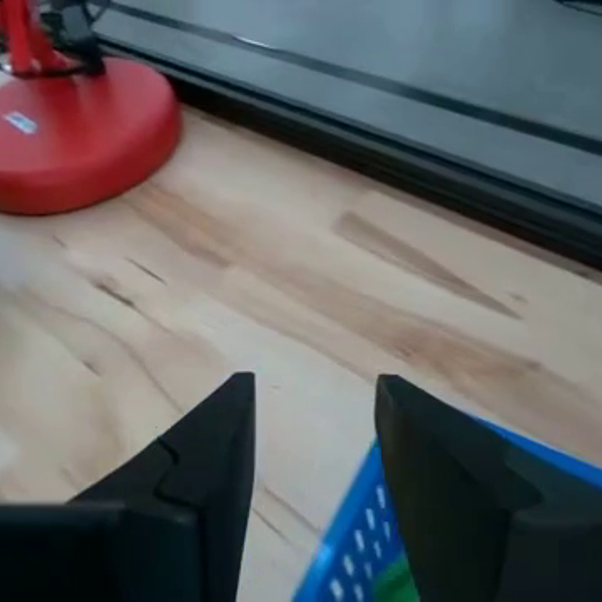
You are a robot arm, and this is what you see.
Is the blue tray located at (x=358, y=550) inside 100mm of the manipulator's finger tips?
Yes

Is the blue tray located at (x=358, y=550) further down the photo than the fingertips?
Yes

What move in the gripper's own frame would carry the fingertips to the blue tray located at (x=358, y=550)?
Right 13mm; down 53mm; forward 14mm

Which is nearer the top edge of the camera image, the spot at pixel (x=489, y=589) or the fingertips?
The fingertips

